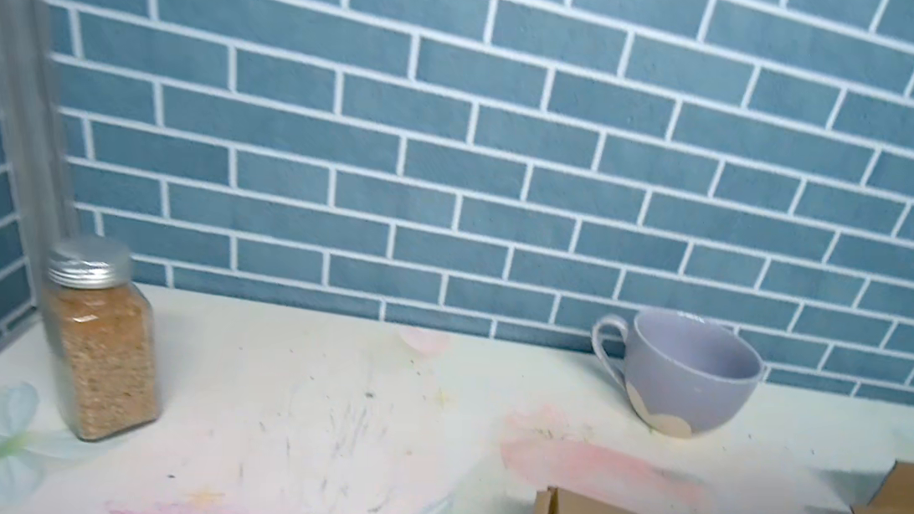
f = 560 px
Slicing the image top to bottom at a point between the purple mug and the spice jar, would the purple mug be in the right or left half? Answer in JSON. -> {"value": "right"}
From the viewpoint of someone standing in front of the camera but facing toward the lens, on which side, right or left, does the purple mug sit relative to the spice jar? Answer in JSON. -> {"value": "left"}
